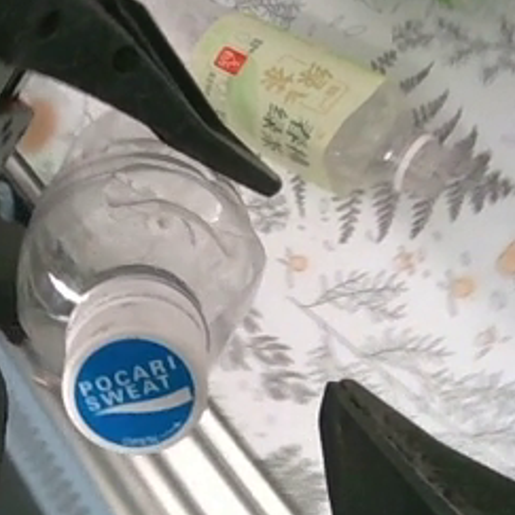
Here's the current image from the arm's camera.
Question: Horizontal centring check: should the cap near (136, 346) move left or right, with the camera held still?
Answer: Right

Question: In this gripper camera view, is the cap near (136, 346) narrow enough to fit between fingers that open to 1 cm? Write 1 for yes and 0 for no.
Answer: 0

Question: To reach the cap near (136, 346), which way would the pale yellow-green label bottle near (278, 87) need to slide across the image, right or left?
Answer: Left

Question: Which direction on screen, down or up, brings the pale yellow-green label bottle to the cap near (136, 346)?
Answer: Down

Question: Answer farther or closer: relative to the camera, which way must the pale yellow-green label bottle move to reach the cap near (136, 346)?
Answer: Closer

